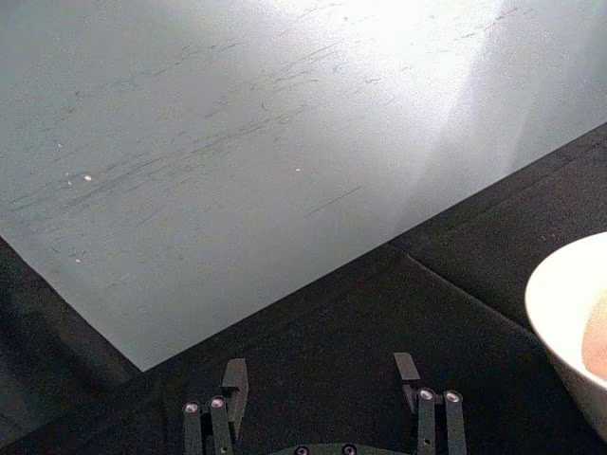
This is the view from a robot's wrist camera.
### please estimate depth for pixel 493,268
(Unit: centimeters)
Approx. 34.5 centimeters.

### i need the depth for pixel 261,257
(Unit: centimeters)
Approx. 73.5 centimeters.

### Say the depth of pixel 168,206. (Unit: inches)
Approx. 25.4 inches.

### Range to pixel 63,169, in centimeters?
Approx. 57.6 centimeters.

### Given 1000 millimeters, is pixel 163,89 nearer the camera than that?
Yep.

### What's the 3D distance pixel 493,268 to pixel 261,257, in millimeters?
Approx. 470 millimeters.

